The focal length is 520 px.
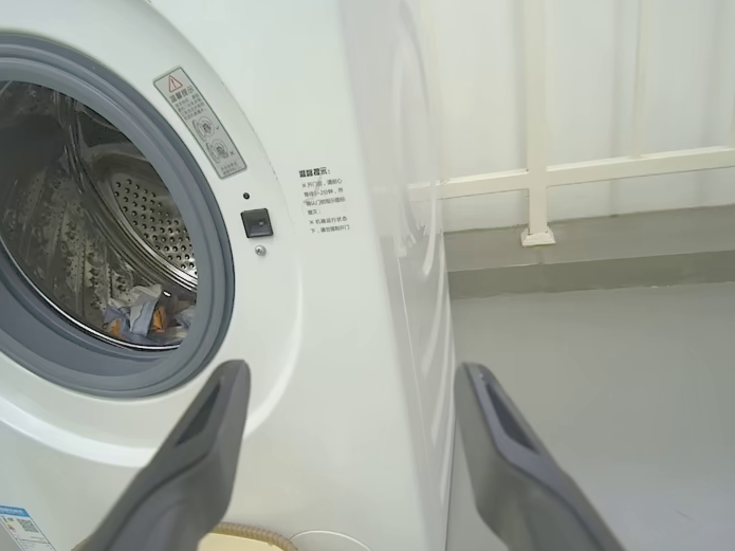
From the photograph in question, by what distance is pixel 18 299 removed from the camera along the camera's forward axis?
0.524 m

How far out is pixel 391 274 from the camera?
38.9 centimetres

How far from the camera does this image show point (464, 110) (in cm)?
109.2

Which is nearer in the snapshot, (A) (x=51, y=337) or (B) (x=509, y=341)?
(A) (x=51, y=337)

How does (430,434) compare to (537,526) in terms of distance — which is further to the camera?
(430,434)

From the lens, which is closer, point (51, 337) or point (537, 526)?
point (537, 526)

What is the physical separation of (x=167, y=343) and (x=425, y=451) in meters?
0.337

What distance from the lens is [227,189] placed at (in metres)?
0.381

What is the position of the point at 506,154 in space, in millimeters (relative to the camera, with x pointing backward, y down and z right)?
(-1113, -252, 290)

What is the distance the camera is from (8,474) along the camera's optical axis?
1.875ft

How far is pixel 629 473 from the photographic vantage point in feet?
2.224

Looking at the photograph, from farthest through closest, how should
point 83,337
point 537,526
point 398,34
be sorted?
point 83,337 → point 398,34 → point 537,526

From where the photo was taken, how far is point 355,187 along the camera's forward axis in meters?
0.345

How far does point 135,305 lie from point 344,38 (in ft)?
1.521

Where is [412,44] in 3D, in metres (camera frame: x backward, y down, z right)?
(-0.543, -0.238, 0.046)

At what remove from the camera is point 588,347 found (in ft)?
3.076

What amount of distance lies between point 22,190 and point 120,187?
140 millimetres

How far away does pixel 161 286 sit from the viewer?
66.6 centimetres

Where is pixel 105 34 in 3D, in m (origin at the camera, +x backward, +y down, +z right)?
(-0.342, -0.165, -0.179)

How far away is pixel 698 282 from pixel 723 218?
18.7 cm

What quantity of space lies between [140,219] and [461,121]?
0.683 metres

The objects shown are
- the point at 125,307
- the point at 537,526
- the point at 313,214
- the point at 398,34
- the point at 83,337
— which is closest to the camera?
the point at 537,526

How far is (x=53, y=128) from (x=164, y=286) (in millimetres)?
244
